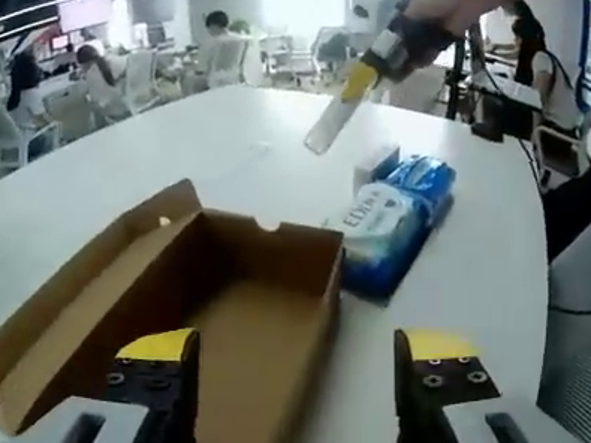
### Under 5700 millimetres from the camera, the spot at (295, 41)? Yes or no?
Yes

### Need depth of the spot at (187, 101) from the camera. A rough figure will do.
41 inches

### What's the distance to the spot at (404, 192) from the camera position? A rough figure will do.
15 inches

